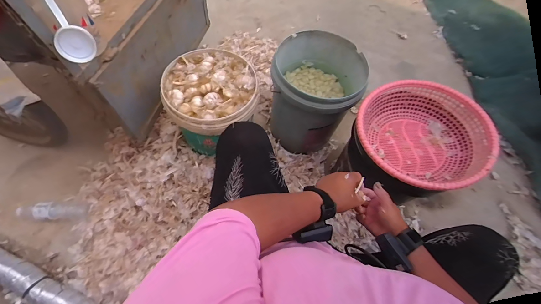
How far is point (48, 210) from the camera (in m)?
0.83
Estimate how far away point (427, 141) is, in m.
0.63
